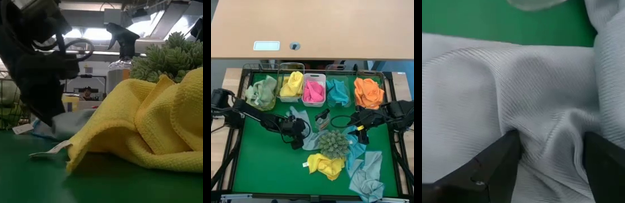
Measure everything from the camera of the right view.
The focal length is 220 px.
[request] Range to the pale grey-blue towel at 441,109, in cm? Just the number.
[reply] 11.0
[request] When you look at this picture and think about how far things are from the camera, which would you say is nearer, the spot at 624,62 or the spot at 514,26?
[reply] spot at 624,62
[request] Which would the camera see as farther away: the spot at 524,87 or the spot at 539,23?
[reply] spot at 539,23
[request] Estimate the distance from the camera to the spot at 540,99. Measure in cm. Just the number.
[reply] 10.4
[request] If I'm looking through this camera, how far away is the spot at 564,125, in cm? Just the number.
[reply] 10.0
